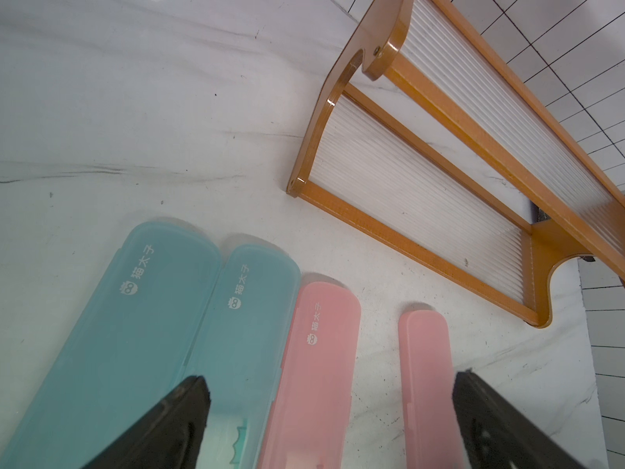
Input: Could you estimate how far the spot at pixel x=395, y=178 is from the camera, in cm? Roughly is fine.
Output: 38
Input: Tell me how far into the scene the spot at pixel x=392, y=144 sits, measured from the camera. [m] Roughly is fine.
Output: 0.39
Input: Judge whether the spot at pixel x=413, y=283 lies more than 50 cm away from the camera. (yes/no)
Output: no
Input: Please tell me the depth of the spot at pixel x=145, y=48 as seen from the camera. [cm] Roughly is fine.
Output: 27
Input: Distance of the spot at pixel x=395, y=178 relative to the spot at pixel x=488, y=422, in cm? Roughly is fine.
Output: 34
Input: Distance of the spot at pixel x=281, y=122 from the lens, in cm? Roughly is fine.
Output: 32
